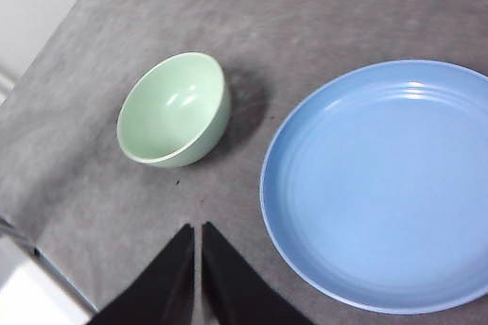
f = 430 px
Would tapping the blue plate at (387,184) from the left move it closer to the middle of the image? no
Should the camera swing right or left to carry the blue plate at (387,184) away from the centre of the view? left
